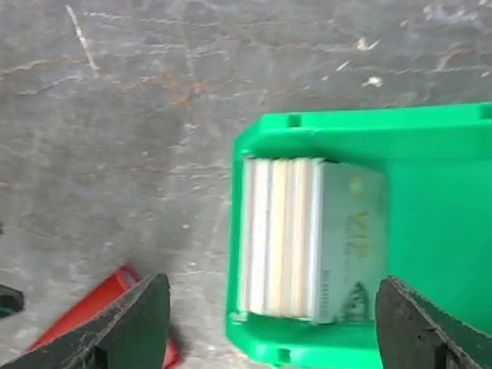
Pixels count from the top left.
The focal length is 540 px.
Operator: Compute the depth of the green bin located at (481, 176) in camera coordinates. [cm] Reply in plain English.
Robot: That's 30.4 centimeters.
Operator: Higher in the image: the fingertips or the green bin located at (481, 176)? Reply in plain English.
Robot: In the image, the green bin located at (481, 176) appears higher than the fingertips.
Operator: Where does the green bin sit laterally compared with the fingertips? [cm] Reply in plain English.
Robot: Estimate: 11.8 centimeters to the right.
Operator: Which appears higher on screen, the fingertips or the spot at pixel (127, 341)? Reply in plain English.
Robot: In the photo, the fingertips appear higher than the spot at pixel (127, 341).
